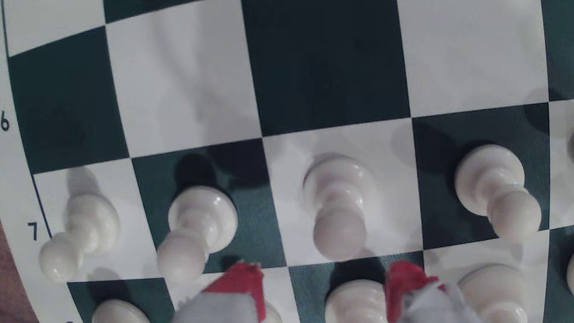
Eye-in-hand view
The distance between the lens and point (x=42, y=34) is 13.2 centimeters.
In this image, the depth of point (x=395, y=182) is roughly 13.6 centimeters.
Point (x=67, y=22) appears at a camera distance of 13.0 centimeters.
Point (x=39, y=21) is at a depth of 13.1 centimeters.
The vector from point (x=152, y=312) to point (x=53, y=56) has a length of 8.3 centimeters.
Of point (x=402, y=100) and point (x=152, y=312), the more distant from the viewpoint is point (x=152, y=312).
